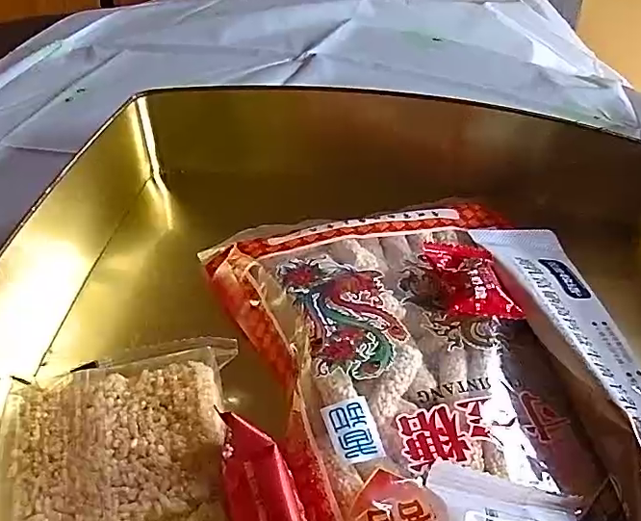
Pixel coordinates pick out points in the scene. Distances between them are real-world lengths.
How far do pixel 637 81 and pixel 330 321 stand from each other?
877 millimetres

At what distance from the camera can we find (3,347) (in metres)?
0.193

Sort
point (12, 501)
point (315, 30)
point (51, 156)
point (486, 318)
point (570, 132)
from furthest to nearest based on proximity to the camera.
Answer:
point (315, 30), point (51, 156), point (570, 132), point (486, 318), point (12, 501)

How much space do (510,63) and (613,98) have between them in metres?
0.085

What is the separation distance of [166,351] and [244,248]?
55 mm

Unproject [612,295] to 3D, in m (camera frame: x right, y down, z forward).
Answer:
(0.132, 0.009, 0.248)

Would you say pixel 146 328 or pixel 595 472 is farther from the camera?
pixel 146 328

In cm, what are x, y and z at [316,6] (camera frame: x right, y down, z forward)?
(-0.2, -23.7, 51.1)

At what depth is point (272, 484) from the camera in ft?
0.481

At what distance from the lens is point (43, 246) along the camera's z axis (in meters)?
0.219

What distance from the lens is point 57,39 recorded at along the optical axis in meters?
0.524

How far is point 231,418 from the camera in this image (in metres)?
0.158

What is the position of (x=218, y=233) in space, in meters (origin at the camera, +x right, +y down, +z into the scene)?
(-0.047, -0.013, 0.276)

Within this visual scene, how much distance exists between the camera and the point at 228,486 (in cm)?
15.1

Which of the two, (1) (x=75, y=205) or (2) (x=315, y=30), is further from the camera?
(2) (x=315, y=30)

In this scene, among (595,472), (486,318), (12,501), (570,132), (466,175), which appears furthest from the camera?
(466,175)

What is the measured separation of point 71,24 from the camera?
21.92 inches

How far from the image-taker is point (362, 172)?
30.3 centimetres

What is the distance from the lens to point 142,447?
165 mm

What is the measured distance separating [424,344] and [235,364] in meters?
0.070

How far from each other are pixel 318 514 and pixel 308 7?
467mm

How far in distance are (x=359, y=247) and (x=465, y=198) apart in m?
0.080
